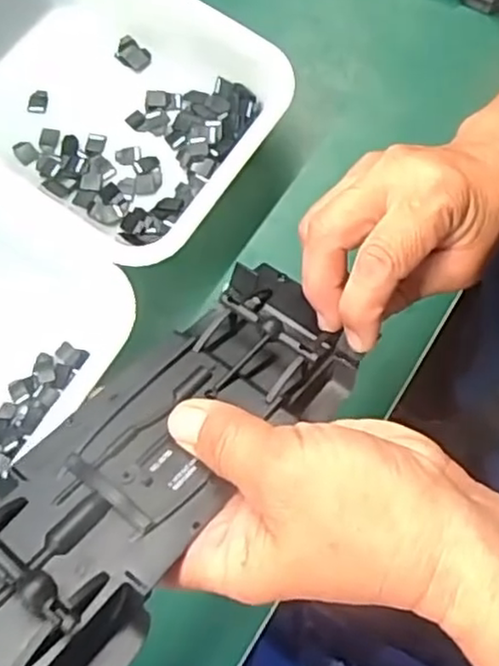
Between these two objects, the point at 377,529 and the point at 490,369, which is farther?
the point at 490,369

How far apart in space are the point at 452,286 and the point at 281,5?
0.349 m

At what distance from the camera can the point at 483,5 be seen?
0.510 metres

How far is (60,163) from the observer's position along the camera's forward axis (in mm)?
501

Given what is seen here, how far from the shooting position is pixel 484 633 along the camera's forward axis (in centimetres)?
21.5

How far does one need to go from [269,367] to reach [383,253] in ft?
0.236

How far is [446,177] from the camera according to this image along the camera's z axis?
10.41 inches

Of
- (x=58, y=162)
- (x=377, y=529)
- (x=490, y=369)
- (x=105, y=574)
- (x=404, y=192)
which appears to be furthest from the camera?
(x=58, y=162)

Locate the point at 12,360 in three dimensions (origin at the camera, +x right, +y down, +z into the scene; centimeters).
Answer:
(-15.9, 1.5, 48.0)

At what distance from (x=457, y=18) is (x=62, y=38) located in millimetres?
323

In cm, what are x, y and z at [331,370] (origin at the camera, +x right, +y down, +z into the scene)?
(3.7, 1.6, 30.8)

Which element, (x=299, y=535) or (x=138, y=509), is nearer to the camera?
(x=299, y=535)

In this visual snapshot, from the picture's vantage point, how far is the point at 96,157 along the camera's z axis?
50.2cm

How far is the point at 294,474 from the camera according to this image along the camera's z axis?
0.718 feet

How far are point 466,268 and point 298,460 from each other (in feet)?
0.399

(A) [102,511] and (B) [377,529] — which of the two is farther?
(A) [102,511]

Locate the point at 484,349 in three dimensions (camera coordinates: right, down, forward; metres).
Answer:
(0.140, 0.009, 0.393)

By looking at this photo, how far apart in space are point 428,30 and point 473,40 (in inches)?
1.52

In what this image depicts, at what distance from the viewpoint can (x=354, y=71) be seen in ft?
1.681

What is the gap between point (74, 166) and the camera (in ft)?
1.641

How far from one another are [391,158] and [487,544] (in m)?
0.152

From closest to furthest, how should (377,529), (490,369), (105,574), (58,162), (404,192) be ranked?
(377,529) → (105,574) → (404,192) → (490,369) → (58,162)

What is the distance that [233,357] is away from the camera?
308 mm
